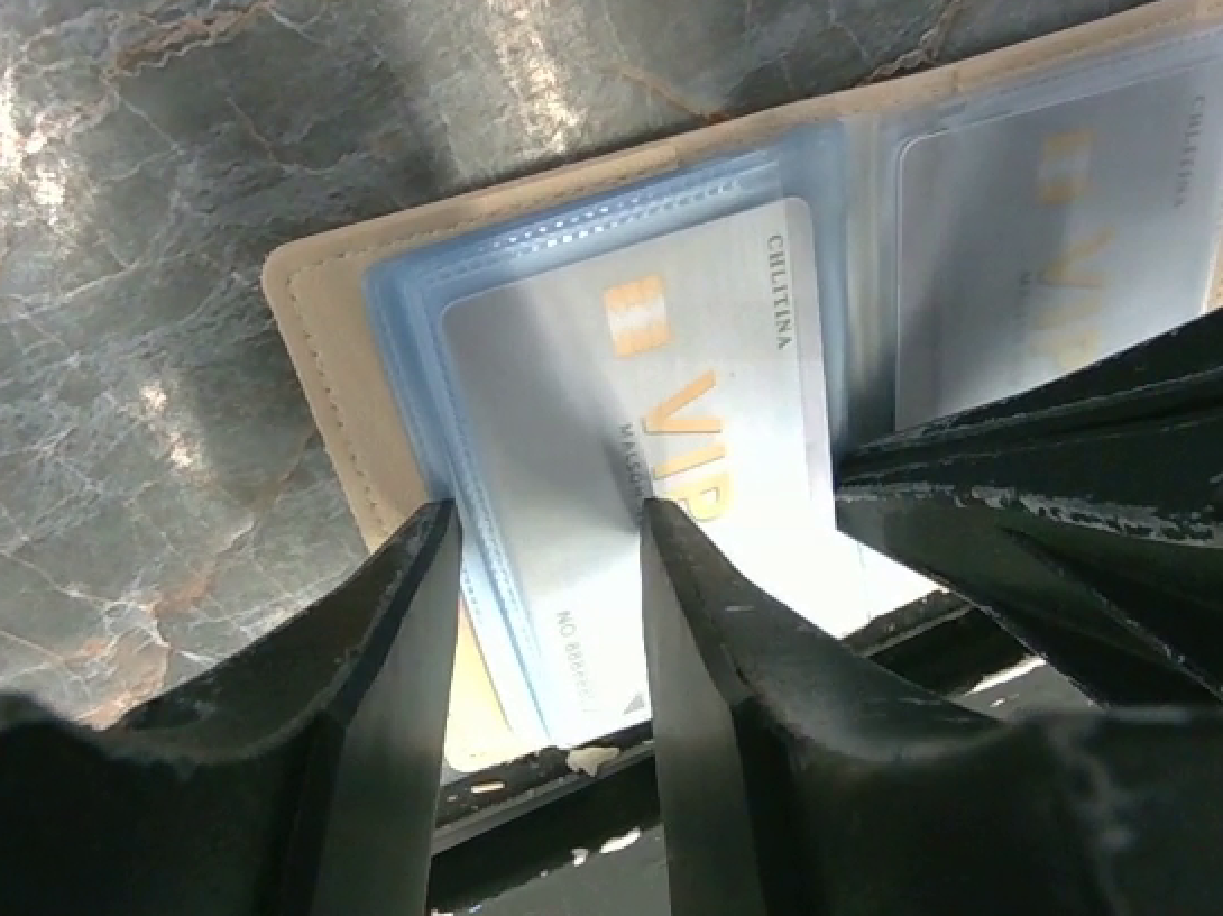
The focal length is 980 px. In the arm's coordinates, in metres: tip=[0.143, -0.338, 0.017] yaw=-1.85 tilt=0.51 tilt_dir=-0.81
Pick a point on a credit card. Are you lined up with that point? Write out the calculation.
Credit card: at (1064, 198)
Spot straight below the gripper: (546, 522)
Error right in the picture ≈ 0.083 m
Error up in the picture ≈ 0.046 m
Picture right, in the arm's axes = (cos(yaw), sin(yaw)) = (cos(-1.85), sin(-1.85)) = (-0.276, -0.961)
Picture up, in the arm's axes = (-sin(yaw), cos(yaw)) = (0.961, -0.276)
Move = error right · picture right + error up · picture up = 0.083 · (-0.276, -0.961) + 0.046 · (0.961, -0.276) = (0.021, -0.092) m
New position = tip + move = (0.143, -0.338) + (0.021, -0.092) = (0.164, -0.430) m
Distance to move = √(0.021² + (-0.092)²) = 0.094 m
Lined up (within 0.02 m)? 0.094 ≥ 0.02, so no
